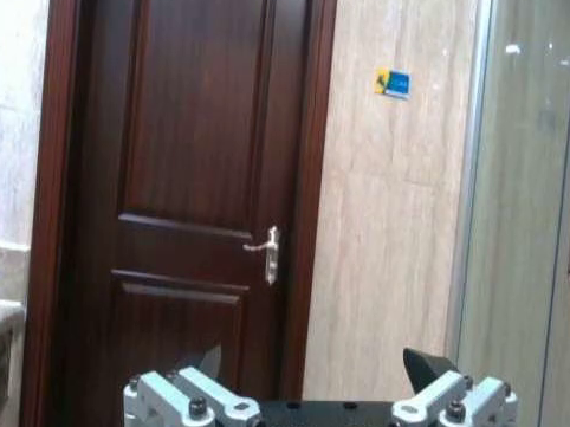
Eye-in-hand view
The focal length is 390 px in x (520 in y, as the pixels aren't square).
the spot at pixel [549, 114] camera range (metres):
1.04
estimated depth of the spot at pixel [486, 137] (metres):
1.30
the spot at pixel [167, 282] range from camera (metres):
1.23
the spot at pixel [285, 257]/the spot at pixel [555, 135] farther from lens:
spot at pixel [285, 257]
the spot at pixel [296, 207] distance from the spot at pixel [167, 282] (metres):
0.45
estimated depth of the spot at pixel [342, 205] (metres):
1.24
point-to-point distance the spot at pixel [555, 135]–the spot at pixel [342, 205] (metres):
0.60
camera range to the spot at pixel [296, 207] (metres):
1.24
